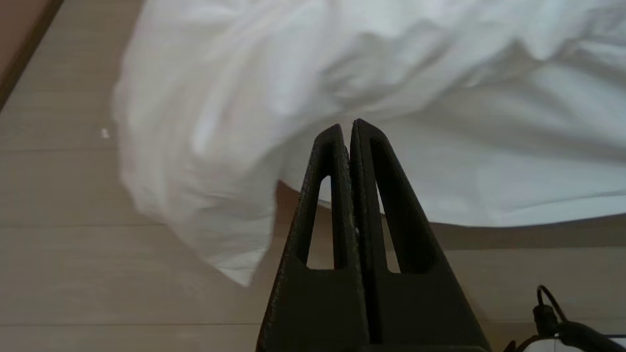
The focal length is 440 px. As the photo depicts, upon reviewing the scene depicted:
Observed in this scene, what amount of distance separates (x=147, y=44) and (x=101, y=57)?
950 millimetres

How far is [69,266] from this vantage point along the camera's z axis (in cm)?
86.5

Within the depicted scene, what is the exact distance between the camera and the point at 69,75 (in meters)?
1.171

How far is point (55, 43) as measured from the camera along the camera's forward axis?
125.3 cm

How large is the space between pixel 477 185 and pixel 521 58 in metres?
0.230

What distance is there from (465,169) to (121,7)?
125.3 centimetres

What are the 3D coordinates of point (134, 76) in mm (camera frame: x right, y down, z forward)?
(-171, -96, 413)

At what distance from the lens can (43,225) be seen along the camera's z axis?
919 mm

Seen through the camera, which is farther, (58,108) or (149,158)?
(58,108)

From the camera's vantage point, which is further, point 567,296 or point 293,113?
point 567,296

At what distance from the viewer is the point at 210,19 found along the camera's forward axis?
35.4 cm

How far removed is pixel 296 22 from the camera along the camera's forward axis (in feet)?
0.801

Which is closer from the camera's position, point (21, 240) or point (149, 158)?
point (149, 158)

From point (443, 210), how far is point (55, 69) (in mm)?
1145

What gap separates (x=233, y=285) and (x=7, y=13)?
97.8cm

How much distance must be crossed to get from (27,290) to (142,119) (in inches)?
25.67

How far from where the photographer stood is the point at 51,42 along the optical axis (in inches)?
49.38

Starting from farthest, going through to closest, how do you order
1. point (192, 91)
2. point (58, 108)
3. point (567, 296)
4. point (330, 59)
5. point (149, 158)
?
1. point (58, 108)
2. point (567, 296)
3. point (149, 158)
4. point (192, 91)
5. point (330, 59)

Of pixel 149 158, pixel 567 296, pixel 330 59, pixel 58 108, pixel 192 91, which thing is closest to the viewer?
pixel 330 59

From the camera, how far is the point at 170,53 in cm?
37.6

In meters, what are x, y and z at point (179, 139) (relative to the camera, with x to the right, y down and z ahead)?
(-0.103, -0.028, 0.334)

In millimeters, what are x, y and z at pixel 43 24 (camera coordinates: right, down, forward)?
(-808, -454, 1271)

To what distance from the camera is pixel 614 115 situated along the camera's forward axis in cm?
42.7
